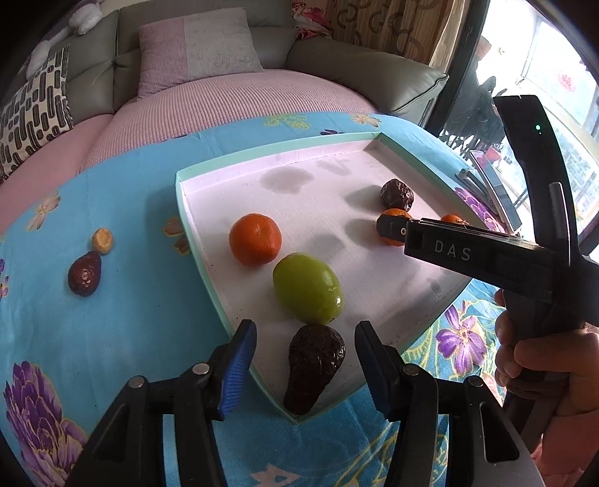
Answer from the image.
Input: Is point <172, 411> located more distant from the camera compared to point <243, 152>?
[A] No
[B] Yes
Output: A
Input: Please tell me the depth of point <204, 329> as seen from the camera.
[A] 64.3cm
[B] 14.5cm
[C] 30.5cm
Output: B
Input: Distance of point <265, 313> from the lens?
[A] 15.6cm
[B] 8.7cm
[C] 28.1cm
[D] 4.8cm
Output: A
